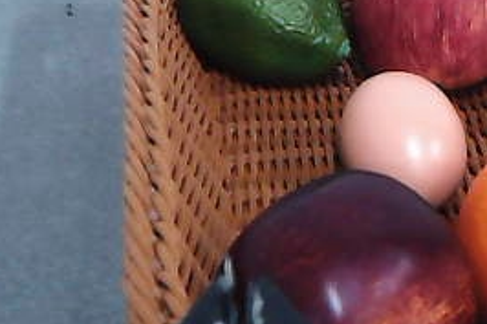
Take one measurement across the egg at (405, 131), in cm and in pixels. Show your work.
Real size ≈ 4.6 cm
Edges: (347, 106), (468, 159)
Size in the image = √((468 - 347)² + (159 - 106)²) = 132 px
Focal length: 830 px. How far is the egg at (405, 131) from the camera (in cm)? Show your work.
Depth = focal length · real size / size in the image = 830 · 4.6 / 132 = 28.9 cm
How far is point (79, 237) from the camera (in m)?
0.305
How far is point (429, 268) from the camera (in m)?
0.203
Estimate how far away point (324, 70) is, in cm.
35.6
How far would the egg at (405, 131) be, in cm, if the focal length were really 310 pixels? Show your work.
Depth = focal length · real size / size in the image = 310 · 4.6 / 132 = 10.8 cm
